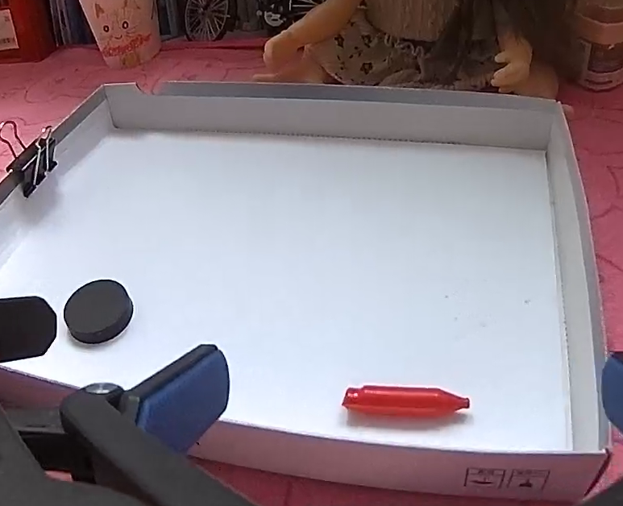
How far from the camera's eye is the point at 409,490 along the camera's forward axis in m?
0.191

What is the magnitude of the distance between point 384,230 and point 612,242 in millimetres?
116

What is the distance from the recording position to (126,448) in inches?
3.02

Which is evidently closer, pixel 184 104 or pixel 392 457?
pixel 392 457

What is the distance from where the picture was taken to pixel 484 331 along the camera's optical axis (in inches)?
9.59

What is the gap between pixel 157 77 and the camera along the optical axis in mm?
479

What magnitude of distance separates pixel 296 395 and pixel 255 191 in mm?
137

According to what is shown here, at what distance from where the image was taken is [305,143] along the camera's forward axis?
14.36 inches

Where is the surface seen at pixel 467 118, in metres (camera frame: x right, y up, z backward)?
(0.090, 0.079, -0.337)

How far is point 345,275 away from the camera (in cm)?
27.8

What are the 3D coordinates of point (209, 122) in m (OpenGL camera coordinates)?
(-0.068, 0.084, -0.385)

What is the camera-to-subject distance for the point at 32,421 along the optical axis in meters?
0.088

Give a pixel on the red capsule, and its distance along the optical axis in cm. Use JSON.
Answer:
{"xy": [406, 402], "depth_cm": 21.2}

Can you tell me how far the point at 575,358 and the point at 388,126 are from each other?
0.191m

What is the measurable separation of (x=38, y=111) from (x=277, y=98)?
0.230m

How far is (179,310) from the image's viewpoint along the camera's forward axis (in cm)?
27.3

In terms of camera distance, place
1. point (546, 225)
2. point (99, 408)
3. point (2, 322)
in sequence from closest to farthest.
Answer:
point (99, 408) < point (2, 322) < point (546, 225)

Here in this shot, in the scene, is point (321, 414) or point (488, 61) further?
point (488, 61)
